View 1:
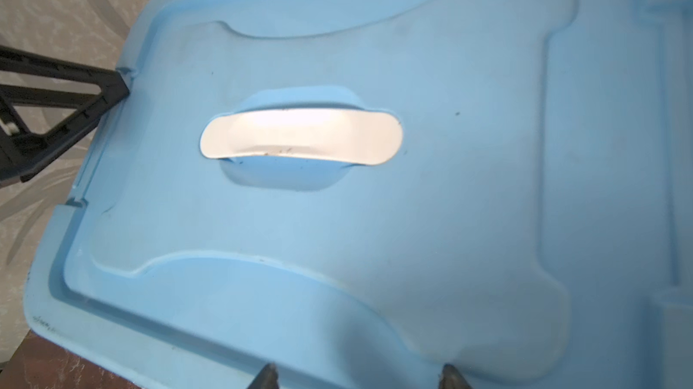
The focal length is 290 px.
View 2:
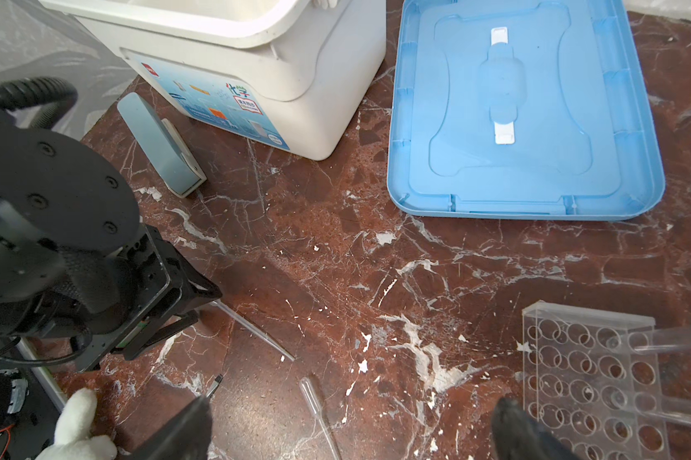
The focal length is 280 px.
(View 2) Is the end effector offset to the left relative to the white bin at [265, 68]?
No.
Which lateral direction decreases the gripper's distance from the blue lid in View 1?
Right.
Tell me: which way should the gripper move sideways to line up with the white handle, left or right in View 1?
Left.
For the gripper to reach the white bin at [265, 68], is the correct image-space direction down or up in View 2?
Up.
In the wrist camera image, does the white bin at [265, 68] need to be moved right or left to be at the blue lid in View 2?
Right.
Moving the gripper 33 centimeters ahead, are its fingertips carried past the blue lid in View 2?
Yes.
